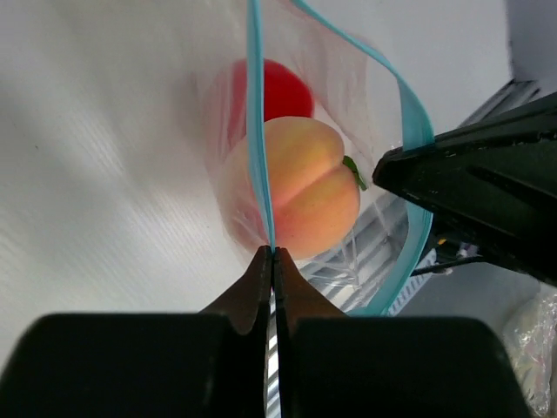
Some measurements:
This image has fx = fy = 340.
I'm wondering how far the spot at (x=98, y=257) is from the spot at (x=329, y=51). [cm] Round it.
about 27 cm

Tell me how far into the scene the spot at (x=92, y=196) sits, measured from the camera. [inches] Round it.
about 9 in

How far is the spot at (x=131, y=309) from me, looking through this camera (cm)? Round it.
about 26 cm

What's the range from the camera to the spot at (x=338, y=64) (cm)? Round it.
about 33 cm

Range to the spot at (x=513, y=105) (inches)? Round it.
about 21 in

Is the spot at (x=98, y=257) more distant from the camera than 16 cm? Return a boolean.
true

